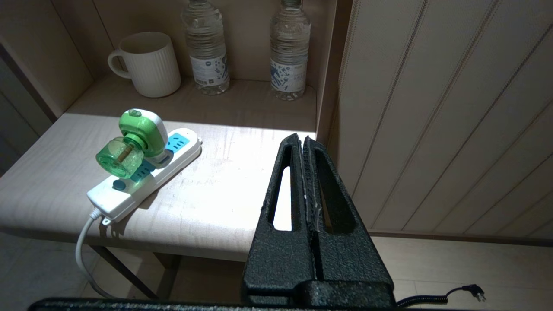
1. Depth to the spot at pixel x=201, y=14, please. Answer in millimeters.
493 mm, roughly.
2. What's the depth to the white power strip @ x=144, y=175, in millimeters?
It's about 401 mm away.
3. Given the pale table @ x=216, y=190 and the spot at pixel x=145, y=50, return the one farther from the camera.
The spot at pixel x=145, y=50, I'd say.
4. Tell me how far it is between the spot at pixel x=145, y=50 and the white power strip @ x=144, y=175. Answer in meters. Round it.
They're about 0.31 m apart.
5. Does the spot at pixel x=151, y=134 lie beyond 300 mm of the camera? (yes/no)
yes
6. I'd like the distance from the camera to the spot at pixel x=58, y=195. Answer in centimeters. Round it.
Approximately 42 cm.
